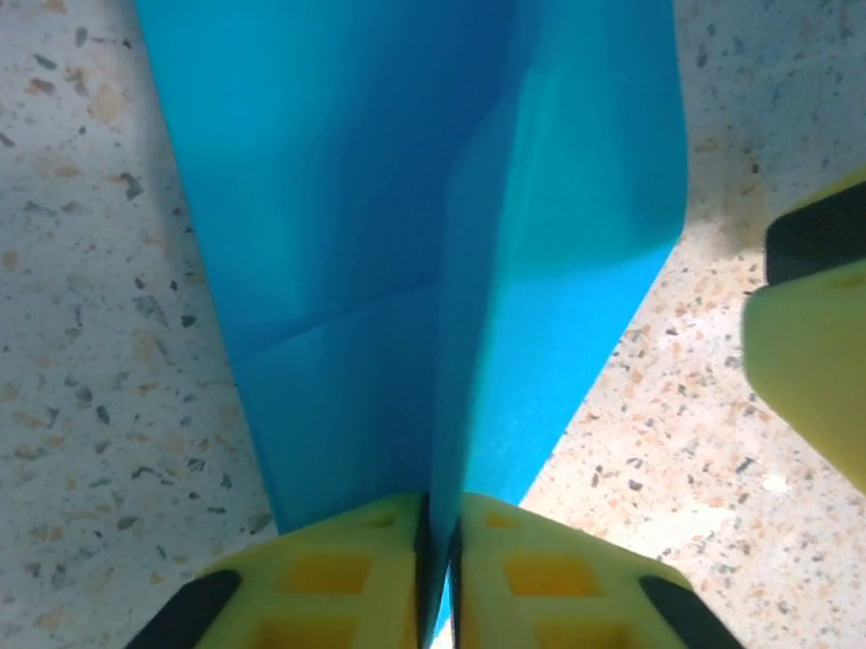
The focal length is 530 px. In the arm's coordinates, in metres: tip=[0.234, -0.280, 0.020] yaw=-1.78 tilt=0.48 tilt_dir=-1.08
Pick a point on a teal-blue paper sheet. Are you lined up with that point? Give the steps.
Teal-blue paper sheet: at (435, 188)
Where the gripper would land: (440, 517)
Gap right in the image: about 0.002 m
Gap up in the image: about 0.058 m
Image right, in the arm's axes = (cos(yaw), sin(yaw)) = (cos(-1.78), sin(-1.78)) = (-0.208, -0.978)
Image up, in the arm's axes = (-sin(yaw), cos(yaw)) = (0.978, -0.208)
Move = gap right * image right + gap up * image up = 0.002 * (-0.208, -0.978) + 0.058 * (0.978, -0.208) = (0.056, -0.014) m
Goal = tip + move = (0.234, -0.280) + (0.056, -0.014) = (0.290, -0.294) m
Distance to move = sqrt(0.056^2 + (-0.014)^2) = 0.058 m
Lined up (within 0.02 m)? 0.058 >= 0.02, so no
